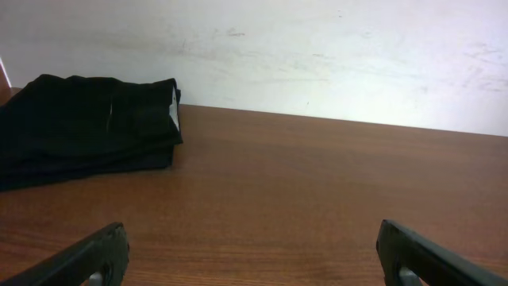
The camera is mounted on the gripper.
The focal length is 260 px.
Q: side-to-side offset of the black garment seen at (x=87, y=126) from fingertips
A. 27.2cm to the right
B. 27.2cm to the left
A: B. 27.2cm to the left
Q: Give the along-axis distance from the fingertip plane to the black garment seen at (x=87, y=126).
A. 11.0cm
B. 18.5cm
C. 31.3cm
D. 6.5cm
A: C. 31.3cm
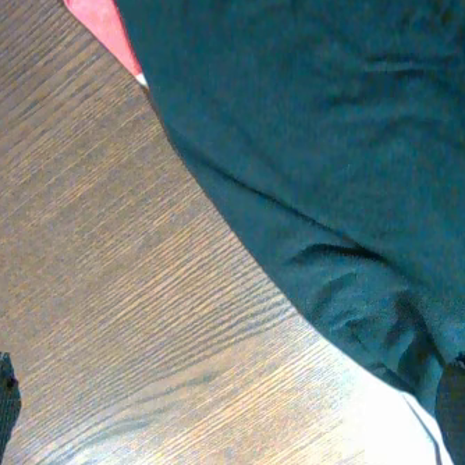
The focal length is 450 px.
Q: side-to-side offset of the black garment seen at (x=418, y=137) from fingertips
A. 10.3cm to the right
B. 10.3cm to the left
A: A. 10.3cm to the right
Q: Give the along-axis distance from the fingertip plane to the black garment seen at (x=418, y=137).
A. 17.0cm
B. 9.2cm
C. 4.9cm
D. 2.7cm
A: A. 17.0cm
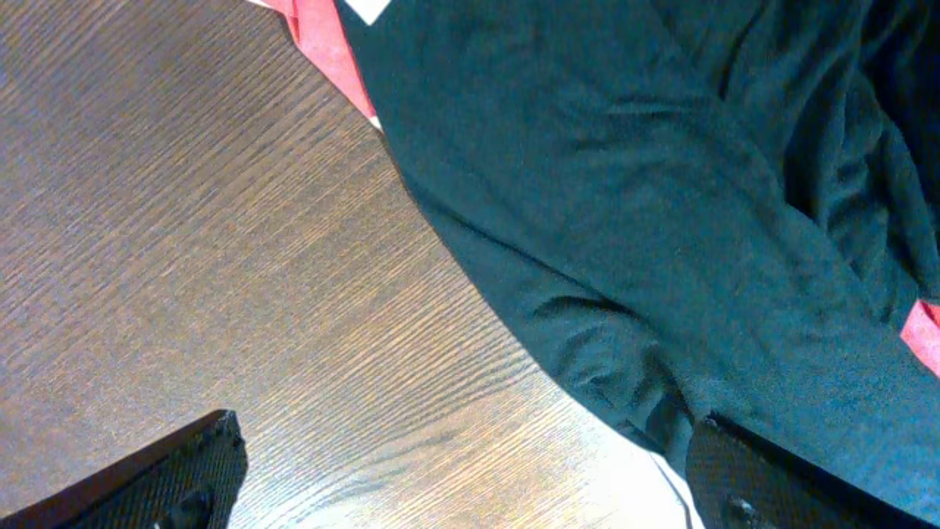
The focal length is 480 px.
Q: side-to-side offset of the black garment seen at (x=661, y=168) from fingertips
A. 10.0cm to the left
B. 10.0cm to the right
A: B. 10.0cm to the right
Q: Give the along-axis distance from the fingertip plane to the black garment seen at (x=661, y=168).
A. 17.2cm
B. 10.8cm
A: A. 17.2cm
